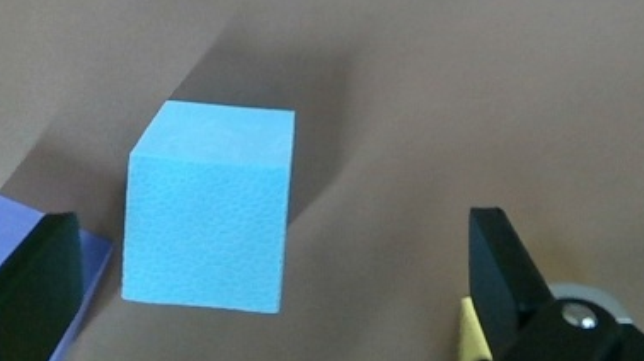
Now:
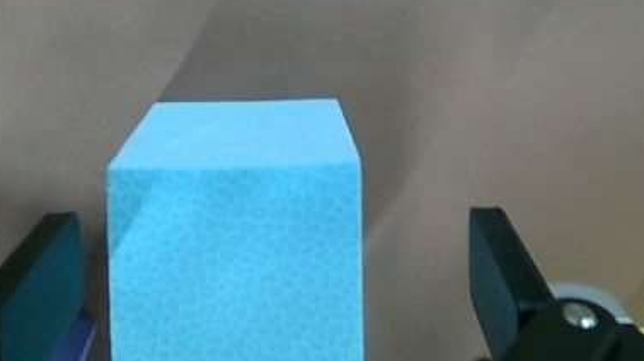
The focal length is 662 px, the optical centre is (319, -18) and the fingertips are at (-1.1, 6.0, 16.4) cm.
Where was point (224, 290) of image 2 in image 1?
[195, 236]
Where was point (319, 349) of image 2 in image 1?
[252, 279]
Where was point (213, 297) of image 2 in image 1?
[189, 239]
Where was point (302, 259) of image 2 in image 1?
[246, 224]
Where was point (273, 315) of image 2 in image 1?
[225, 255]
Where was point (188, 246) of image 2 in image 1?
[176, 206]
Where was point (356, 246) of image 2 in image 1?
[282, 219]
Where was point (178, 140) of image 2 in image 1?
[177, 135]
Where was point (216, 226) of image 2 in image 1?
[194, 197]
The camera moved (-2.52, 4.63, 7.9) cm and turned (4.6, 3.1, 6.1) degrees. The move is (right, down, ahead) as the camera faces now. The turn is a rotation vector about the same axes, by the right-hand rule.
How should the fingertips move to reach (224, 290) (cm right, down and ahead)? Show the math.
In image 1: (195, 236)
Lens distortion: small
Corrected for the turn = (195, 236) rotated by (-4.6, -3.1, -6.1) degrees = (184, 317)
Disparity in x = 184 - 224 = -40 px
Pixels from centre = 184 - 319 = -135 px
Depth = (focal length * move right - pixels from centre * move ahead) / disparity = (662 * (-2.52) - (-135) * 7.9) / (-40) = (-1668.24 - (-1066.5)) / (-40) = -601.74 / (-40) = 15.0 cm
Right of the camera = (x - centre x) * depth / focal length = (224 - 319) * 15.0 / 662 = -2.2 cm
Down from the camera = (y - centre y) * depth / focal length = (290 - (-18)) * 15.0 / 662 = 7.0 cm
From the fingertips = (right, down, depth) - fingertips = (-2.2, 7.0, 15.0) - (-1.1, 6.0, 16.4) = (-1.1, 1.0, -1.4) cm
Would the fingertips close on that exact spot? yes
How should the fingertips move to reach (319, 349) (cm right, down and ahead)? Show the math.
In image 1: (252, 279)
Lens distortion: small
Corrected for the turn = (252, 279) rotated by (-4.6, -3.1, -6.1) degrees = (249, 355)
Disparity in x = 249 - 319 = -70 px
Pixels from centre = 249 - 319 = -70 px
Depth = (focal length * move right - pixels from centre * move ahead) / disparity = (662 * (-2.52) - (-70) * 7.9) / (-70) = (-1668.24 - (-553)) / (-70) = -1115.24 / (-70) = 15.9 cm
Right of the camera = (x - centre x) * depth / focal length = (319 - 319) * 15.9 / 662 = 0.0 cm
Down from the camera = (y - centre y) * depth / focal length = (349 - (-18)) * 15.9 / 662 = 8.8 cm
From the fingertips = (right, down, depth) - fingertips = (0.0, 8.8, 15.9) - (-1.1, 6.0, 16.4) = (1.1, 2.8, -0.5) cm
Would the fingertips close on that exact spot? no
